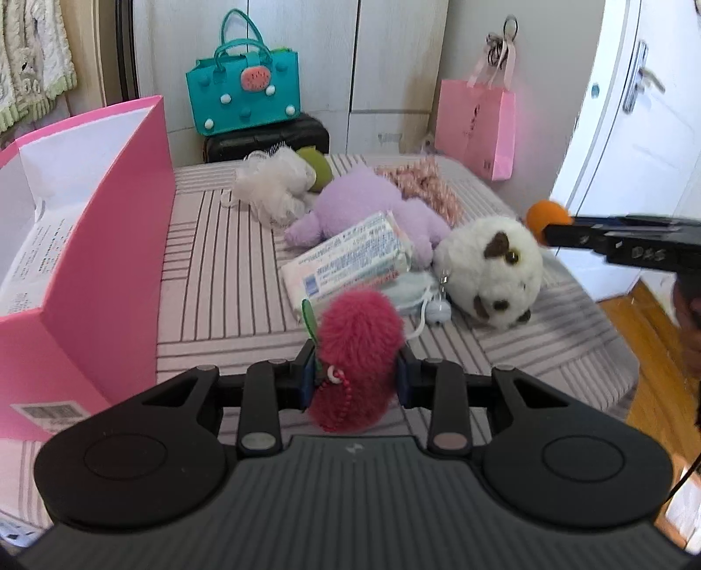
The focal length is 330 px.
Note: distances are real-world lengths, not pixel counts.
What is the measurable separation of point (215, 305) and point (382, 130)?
3.631 ft

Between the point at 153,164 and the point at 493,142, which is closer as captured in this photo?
the point at 153,164

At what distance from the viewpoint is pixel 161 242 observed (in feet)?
0.78

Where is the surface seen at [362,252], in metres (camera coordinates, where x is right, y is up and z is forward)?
(0.006, 0.011, 0.200)

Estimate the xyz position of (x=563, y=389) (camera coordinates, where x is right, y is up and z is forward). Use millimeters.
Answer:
(148, -84, 185)

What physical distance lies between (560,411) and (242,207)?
11.97 inches

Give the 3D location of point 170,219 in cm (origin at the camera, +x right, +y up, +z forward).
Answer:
(-17.8, 5.1, 28.2)

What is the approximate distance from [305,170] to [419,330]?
0.548 feet

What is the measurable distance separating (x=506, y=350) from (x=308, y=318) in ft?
0.47

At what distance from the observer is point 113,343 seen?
0.395ft

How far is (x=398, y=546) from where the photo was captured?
0.110 ft

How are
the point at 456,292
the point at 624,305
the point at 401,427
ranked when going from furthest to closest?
the point at 624,305
the point at 456,292
the point at 401,427

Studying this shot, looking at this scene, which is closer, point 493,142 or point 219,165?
point 219,165

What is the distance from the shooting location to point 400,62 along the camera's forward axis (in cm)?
97.7

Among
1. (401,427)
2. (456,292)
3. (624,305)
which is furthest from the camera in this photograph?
(624,305)

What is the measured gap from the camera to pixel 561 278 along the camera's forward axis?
277 mm

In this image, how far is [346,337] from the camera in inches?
4.92

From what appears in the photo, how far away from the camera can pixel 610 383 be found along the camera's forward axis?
0.19 meters

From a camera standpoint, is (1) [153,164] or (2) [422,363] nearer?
(2) [422,363]

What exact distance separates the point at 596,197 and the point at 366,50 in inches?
33.93

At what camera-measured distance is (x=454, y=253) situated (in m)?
0.21

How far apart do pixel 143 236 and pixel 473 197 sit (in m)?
0.35

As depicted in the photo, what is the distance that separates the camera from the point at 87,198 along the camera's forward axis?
27.6cm
